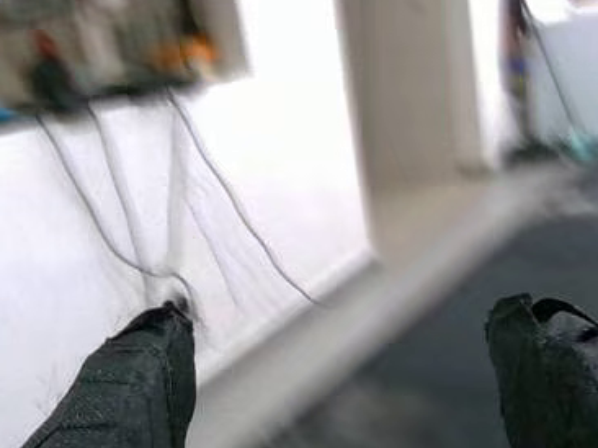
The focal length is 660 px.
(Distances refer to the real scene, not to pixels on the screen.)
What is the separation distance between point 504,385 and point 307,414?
0.317m

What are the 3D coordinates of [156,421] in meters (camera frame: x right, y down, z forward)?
(-0.017, 0.024, 0.079)

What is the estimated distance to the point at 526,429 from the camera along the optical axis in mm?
89

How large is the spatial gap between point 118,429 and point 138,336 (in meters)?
0.021

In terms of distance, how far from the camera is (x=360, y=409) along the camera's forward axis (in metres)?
0.399

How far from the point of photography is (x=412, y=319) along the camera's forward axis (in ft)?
1.702

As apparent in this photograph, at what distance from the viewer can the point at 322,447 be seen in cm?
36.6

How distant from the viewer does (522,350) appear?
0.090m

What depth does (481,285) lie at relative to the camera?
1.859ft

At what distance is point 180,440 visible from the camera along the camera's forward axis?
0.297 feet

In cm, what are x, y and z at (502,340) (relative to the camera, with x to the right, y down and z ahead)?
(3.0, 1.7, 9.8)

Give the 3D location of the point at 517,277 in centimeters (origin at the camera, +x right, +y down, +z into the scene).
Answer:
(18.5, 4.5, 57.0)

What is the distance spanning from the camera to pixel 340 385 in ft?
1.418

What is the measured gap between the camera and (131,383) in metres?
0.078
